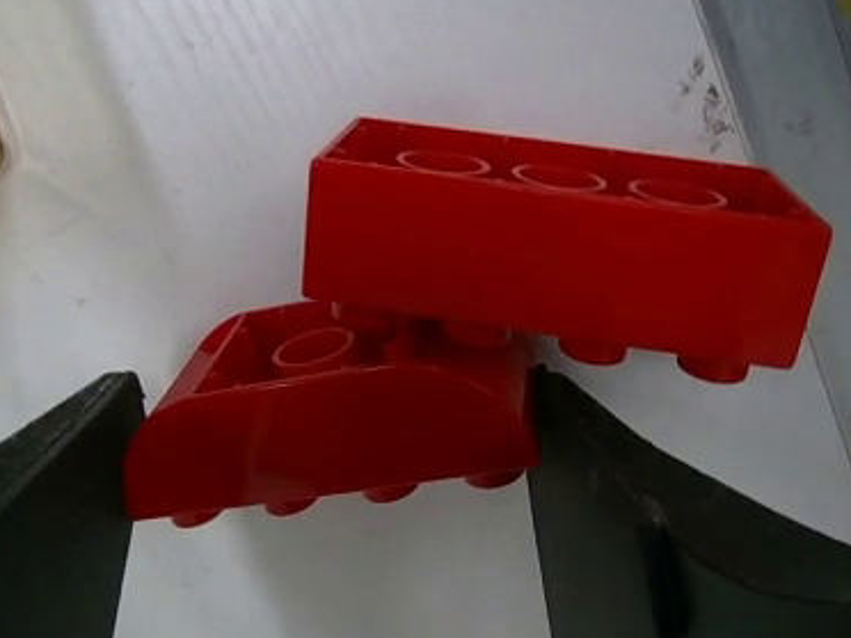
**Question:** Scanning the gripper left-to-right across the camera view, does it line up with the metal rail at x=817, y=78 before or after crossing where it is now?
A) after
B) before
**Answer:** A

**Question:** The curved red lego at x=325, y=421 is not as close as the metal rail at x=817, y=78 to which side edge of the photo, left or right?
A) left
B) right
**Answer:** B

